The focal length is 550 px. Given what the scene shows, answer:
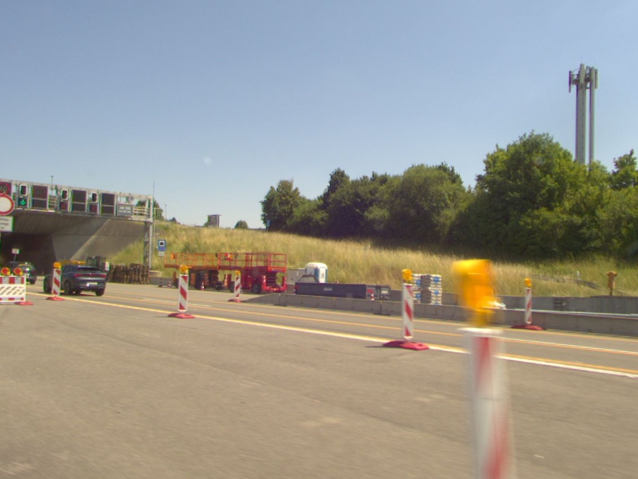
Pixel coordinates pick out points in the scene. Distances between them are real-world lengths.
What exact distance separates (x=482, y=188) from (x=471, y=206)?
2118 mm

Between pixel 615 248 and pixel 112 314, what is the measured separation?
129ft

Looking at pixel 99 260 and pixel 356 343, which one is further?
pixel 99 260

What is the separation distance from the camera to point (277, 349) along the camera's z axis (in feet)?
34.9

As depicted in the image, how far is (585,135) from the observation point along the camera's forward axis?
66259 millimetres

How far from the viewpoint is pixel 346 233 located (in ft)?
252

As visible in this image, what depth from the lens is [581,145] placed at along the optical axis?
66.2 metres

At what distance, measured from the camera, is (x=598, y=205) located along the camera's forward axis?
1791 inches

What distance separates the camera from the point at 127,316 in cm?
1660

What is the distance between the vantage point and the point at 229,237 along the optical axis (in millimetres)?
61502

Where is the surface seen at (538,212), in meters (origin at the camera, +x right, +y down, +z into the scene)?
(19.05, -2.25, 47.65)

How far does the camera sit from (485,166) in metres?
55.9

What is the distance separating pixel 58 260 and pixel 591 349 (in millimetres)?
74867

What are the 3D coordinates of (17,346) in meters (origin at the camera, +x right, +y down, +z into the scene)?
(-5.47, 1.86, 10.14)

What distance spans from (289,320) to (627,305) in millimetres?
16733

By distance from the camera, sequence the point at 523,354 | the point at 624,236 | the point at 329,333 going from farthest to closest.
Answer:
the point at 624,236 > the point at 329,333 > the point at 523,354

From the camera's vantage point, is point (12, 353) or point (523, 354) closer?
point (12, 353)

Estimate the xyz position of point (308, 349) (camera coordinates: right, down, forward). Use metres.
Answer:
(-0.20, 2.06, 10.79)

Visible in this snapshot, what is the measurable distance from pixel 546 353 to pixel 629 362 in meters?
1.59

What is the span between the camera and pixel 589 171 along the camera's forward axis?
5388 centimetres

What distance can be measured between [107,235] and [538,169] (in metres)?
55.2

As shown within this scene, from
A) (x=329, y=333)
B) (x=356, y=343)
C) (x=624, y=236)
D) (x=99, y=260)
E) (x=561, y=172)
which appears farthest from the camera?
(x=99, y=260)

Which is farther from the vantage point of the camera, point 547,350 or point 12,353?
point 547,350
